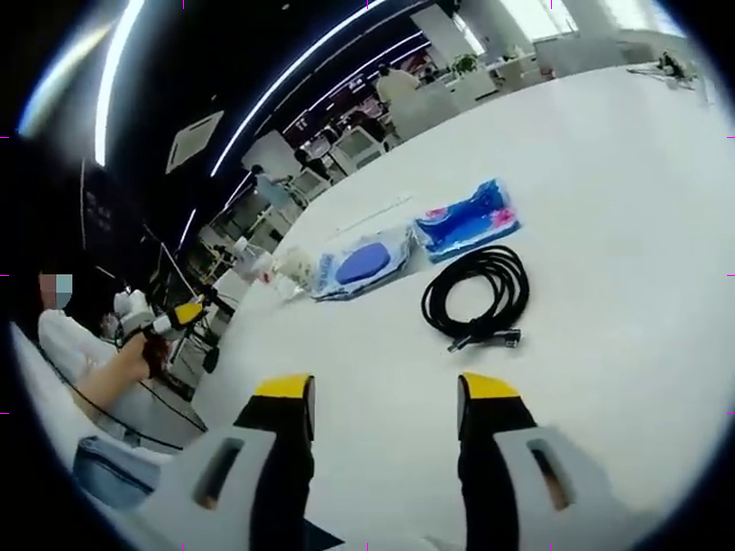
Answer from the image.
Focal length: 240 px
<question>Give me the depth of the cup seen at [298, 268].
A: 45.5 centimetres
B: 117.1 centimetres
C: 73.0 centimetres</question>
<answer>A: 45.5 centimetres</answer>
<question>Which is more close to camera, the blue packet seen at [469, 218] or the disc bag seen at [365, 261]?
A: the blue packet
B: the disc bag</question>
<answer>A: the blue packet</answer>
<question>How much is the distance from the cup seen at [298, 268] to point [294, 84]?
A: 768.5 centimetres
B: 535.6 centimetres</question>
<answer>B: 535.6 centimetres</answer>
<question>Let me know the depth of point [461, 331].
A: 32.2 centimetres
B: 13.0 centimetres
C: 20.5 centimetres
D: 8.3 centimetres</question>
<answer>C: 20.5 centimetres</answer>
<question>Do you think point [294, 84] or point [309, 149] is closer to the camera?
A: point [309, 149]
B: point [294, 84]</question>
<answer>A: point [309, 149]</answer>
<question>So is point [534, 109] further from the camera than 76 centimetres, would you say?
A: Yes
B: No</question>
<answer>B: No</answer>
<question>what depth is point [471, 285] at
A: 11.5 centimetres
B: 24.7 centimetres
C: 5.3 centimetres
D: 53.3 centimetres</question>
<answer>B: 24.7 centimetres</answer>
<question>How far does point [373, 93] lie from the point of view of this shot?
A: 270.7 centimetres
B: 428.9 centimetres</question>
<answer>A: 270.7 centimetres</answer>
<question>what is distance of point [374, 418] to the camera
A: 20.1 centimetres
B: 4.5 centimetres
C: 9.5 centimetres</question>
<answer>A: 20.1 centimetres</answer>
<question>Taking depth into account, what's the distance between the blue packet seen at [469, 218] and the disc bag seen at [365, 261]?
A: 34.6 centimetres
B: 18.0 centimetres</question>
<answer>B: 18.0 centimetres</answer>
